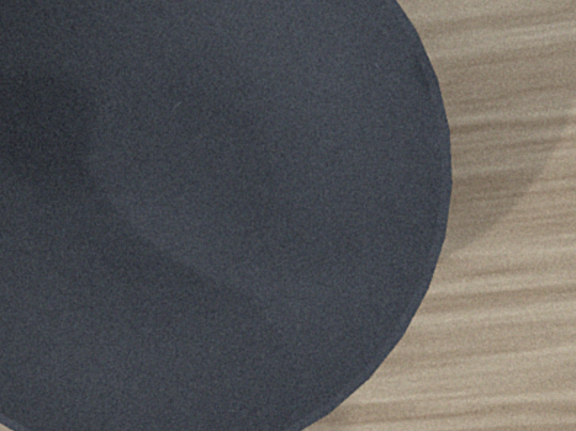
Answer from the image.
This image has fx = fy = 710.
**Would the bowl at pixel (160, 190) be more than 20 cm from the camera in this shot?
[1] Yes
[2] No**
[1] Yes

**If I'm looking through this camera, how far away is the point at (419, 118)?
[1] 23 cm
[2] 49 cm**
[1] 23 cm

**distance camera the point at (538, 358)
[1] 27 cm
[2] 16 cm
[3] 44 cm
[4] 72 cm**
[1] 27 cm

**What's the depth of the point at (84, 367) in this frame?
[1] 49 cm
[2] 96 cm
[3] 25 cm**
[3] 25 cm

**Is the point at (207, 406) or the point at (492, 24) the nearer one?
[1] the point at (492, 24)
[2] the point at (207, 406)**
[2] the point at (207, 406)

